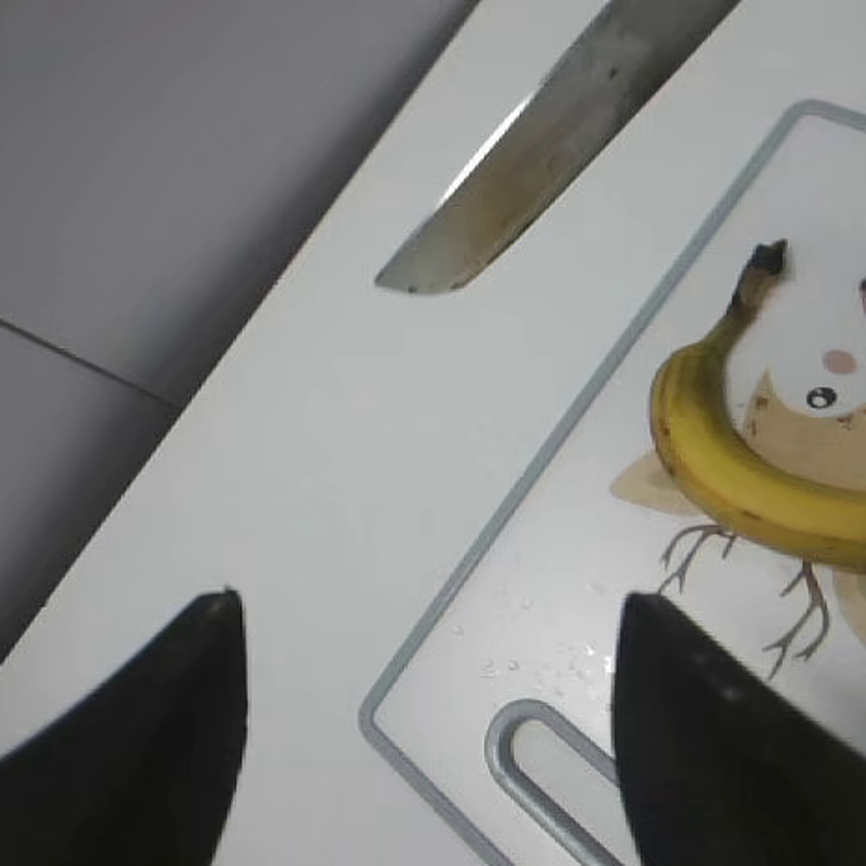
The off-center distance of the banana from the gripper centerline is 0.147 m right.
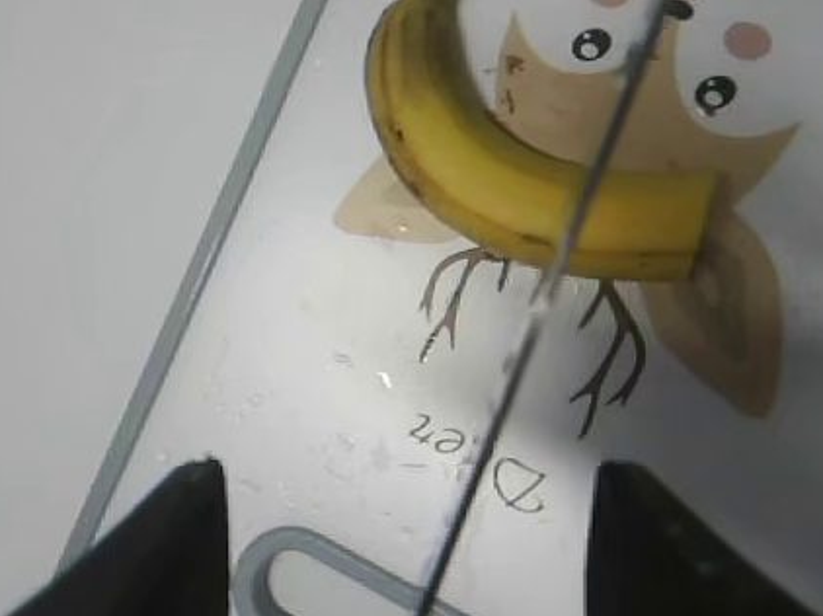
The off-center distance of the banana from the gripper centerline is 0.030 m right.
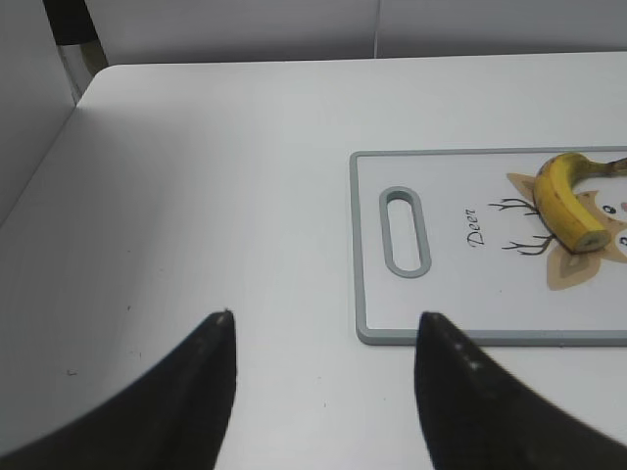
The off-center distance of the banana from the gripper centerline is 0.219 m right.
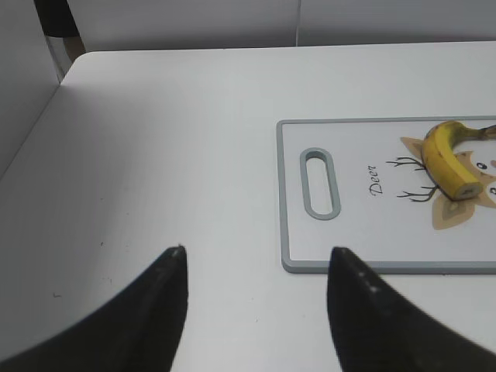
The off-center distance of the banana from the gripper centerline is 0.216 m right.
